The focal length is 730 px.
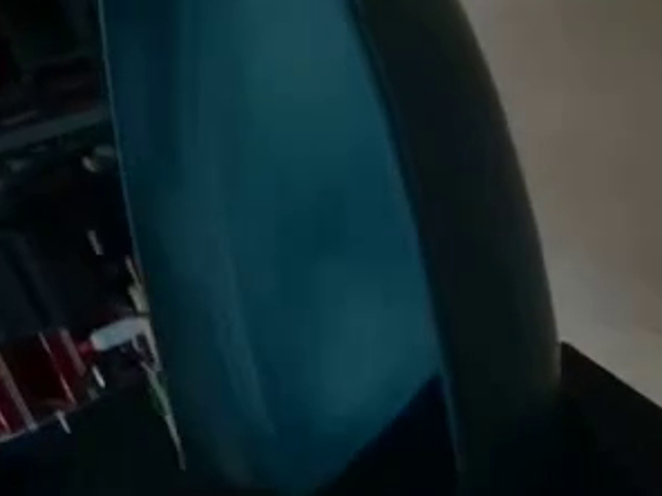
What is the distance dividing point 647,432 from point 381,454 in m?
0.027

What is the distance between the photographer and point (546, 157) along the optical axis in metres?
0.217

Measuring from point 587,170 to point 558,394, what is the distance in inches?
5.52

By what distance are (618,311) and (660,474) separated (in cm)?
16.1

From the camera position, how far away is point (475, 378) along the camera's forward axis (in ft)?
0.231

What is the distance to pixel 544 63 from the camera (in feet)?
0.665

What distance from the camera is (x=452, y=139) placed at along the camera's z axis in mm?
76

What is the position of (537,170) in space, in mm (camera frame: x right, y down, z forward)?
(65, -24, 223)

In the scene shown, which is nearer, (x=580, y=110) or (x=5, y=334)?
(x=580, y=110)

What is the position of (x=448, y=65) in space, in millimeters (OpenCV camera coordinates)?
(13, -20, 79)

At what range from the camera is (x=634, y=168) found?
18.5 centimetres

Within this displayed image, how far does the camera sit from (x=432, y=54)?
7.9 cm

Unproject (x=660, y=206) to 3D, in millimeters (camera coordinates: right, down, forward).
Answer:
(87, -11, 181)

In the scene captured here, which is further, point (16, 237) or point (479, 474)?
point (16, 237)

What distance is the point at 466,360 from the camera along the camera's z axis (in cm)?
7.0

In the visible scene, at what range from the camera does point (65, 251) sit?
1.445ft

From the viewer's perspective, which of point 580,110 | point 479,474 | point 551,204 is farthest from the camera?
point 551,204

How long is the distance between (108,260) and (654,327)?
34.2cm

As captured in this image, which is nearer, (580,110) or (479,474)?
(479,474)

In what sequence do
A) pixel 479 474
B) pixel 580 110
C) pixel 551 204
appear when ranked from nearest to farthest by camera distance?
pixel 479 474
pixel 580 110
pixel 551 204

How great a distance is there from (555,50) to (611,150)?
0.107 ft

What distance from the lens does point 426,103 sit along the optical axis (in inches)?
3.01

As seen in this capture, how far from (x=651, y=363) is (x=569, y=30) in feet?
0.332
